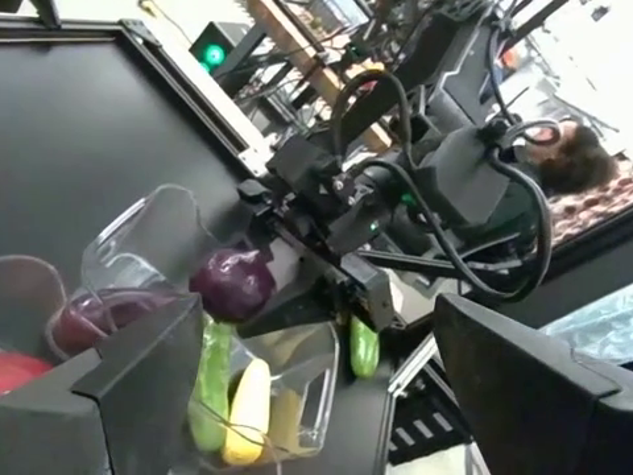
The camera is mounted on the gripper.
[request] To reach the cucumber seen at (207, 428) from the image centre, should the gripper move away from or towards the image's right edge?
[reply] away from
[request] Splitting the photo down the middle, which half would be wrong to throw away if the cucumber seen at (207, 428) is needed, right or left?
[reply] left
